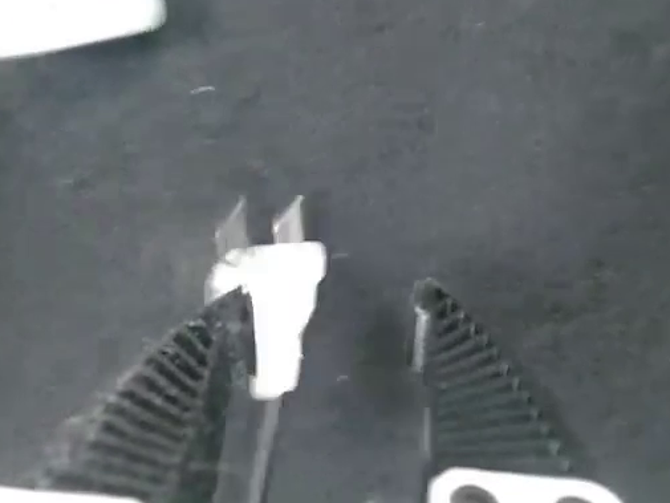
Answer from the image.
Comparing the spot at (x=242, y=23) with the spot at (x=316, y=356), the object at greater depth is the spot at (x=316, y=356).
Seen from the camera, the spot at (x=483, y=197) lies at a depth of 0.146 m.
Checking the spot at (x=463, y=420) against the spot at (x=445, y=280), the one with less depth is the spot at (x=463, y=420).
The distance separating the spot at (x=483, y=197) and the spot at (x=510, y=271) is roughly 0.021 m.
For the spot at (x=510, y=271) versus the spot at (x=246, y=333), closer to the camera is the spot at (x=246, y=333).
